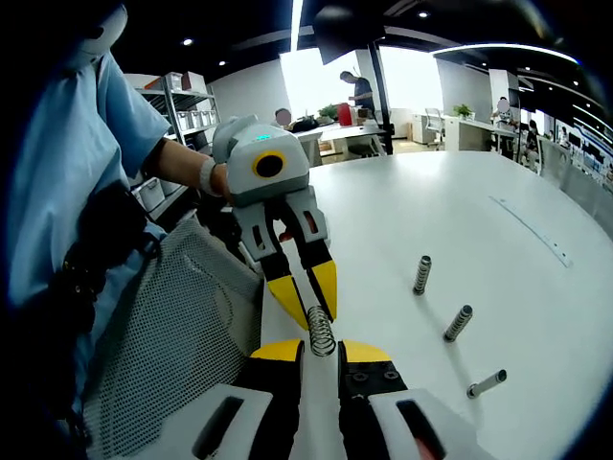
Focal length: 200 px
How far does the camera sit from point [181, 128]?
1.87 m

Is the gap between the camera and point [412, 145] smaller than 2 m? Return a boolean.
False

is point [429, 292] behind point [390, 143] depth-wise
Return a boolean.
False

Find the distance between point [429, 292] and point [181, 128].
2.91 m

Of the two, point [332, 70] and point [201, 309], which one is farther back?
Point [332, 70]

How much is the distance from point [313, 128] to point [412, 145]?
2.29 m

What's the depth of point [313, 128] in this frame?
2.74 m

